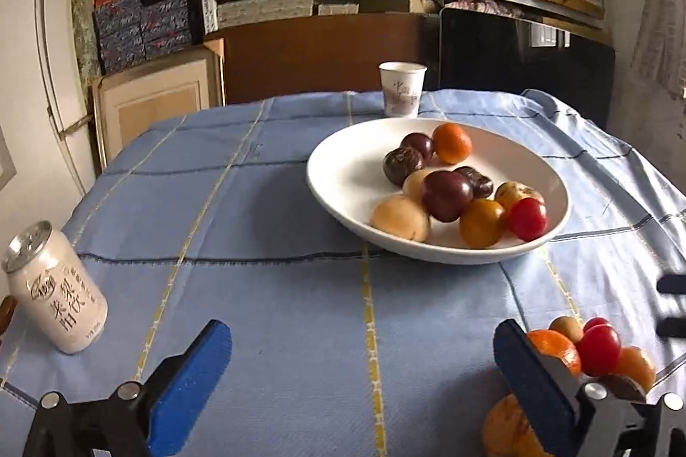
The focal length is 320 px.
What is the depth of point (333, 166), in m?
0.32
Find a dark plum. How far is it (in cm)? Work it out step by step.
Position in the image: (448, 195)
Edges: (425, 176), (465, 210)
Apparent size = sqrt((465 - 425)^2 + (210 - 176)^2) = 52 px
Actual size: about 3.9 cm
Depth = focal length * actual size / apparent size = 320 * 3.9 / 52 = 24.0 cm
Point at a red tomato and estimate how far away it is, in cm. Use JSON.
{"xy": [528, 219], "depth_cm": 21.3}
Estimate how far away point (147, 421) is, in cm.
5.6
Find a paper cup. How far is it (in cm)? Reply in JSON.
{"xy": [402, 91], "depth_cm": 45.0}
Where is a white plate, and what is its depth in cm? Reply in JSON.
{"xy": [346, 146], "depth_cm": 34.8}
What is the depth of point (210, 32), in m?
1.01
